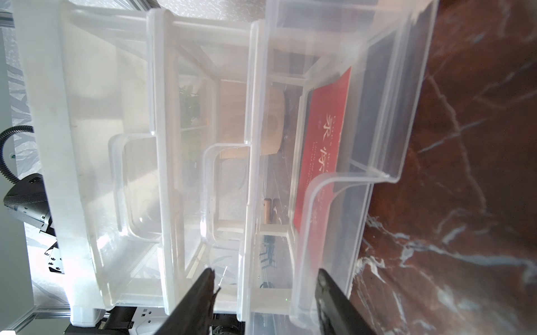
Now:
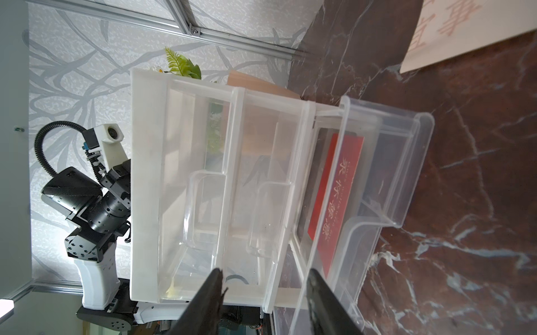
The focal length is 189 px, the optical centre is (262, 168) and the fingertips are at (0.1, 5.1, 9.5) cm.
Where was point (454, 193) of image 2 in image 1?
[436, 183]
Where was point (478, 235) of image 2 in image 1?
[470, 236]
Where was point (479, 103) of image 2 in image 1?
[456, 64]
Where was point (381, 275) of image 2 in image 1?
[367, 284]
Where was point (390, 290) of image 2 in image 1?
[378, 303]
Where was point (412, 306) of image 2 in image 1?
[401, 325]
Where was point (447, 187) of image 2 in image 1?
[428, 175]
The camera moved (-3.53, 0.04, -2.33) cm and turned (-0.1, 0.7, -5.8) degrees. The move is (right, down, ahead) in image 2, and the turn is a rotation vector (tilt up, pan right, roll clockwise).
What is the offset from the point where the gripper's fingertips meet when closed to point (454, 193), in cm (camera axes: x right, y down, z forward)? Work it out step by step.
Same point in image 1: (436, 183)
Lens distortion: small
Corrected for the turn = (436, 183) rotated by (0.1, -0.7, 5.8) degrees = (429, 200)
Shift in x = 429 - 454 = -25 px
Pixels from centre = 429 - 262 = 167 px
Depth = (focal length * move right - pixels from centre * move ahead) / shift = (189 * (-3.53) - 167 * (-2.33)) / (-25) = (-667.17 - (-389.11)) / (-25) = -278.06 / (-25) = 11.1 cm
Right of the camera = (x - centre x) * depth / focal length = (454 - 262) * 11.1 / 189 = 11.3 cm
Down from the camera = (y - centre y) * depth / focal length = (193 - 168) * 11.1 / 189 = 1.5 cm
Offset = (right, down, depth) - fingertips = (11.3, 1.5, 11.1) - (0.1, 5.1, 9.5) = (11.2, -3.6, 1.6) cm
Between the fingers? no
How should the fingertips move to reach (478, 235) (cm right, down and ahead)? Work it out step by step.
Same point in image 1: (470, 236)
Lens distortion: small
Corrected for the turn = (470, 236) rotated by (0.1, -0.7, 5.8) degrees = (457, 255)
Shift in x = 457 - 478 = -21 px
Pixels from centre = 457 - 262 = 195 px
Depth = (focal length * move right - pixels from centre * move ahead) / shift = (189 * (-3.53) - 195 * (-2.33)) / (-21) = (-667.17 - (-454.35)) / (-21) = -212.82 / (-21) = 10.1 cm
Right of the camera ≈ 11.6 cm
Down from the camera ≈ 3.4 cm
Offset = (right, down, depth) - fingertips = (11.6, 3.4, 10.1) - (0.1, 5.1, 9.5) = (11.5, -1.7, 0.6) cm
Between the fingers? no
